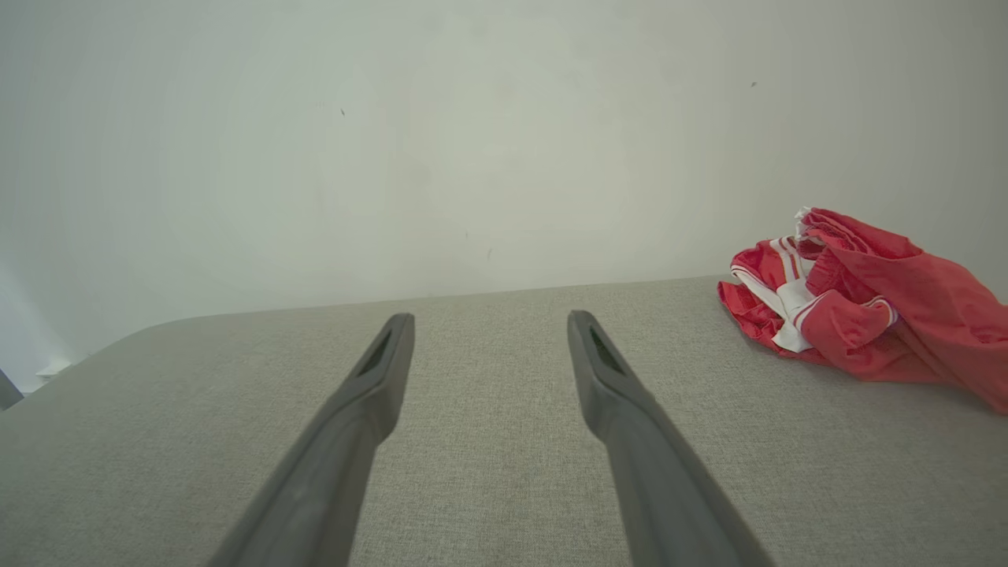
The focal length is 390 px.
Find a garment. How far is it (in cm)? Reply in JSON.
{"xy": [848, 300], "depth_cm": 25.6}
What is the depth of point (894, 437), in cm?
23.2
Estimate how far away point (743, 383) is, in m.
0.288
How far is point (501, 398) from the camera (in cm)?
30.6
